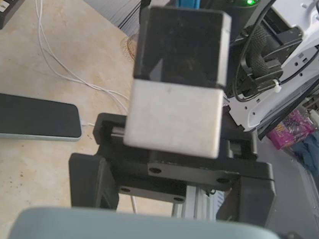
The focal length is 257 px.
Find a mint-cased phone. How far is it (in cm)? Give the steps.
Location: (34, 116)
Opposite edges: (33, 139), (35, 98)
Apparent span = √((35 − 33)² + (139 − 98)²) = 41 px
Actual span ≈ 6.9 cm
Depth = focal length × actual span / apparent span = 257 × 6.9 / 41 = 43.3 cm
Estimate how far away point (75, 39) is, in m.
0.60
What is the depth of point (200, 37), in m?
0.08
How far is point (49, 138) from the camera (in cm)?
41.5
